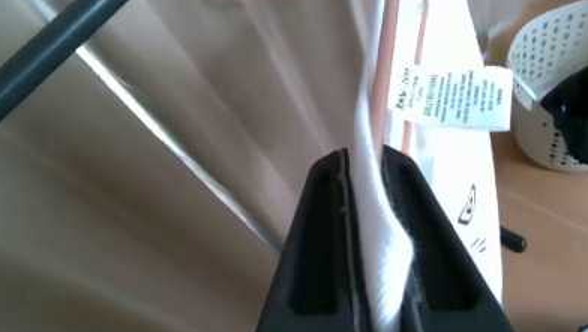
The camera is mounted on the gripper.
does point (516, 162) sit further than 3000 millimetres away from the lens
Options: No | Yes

No

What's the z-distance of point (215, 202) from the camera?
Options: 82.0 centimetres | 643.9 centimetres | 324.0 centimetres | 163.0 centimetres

82.0 centimetres

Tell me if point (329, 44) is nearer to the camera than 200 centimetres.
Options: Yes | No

Yes

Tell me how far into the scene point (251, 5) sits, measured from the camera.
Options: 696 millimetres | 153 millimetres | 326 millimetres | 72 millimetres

696 millimetres

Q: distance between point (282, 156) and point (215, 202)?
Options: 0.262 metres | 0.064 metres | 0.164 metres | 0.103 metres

0.164 metres

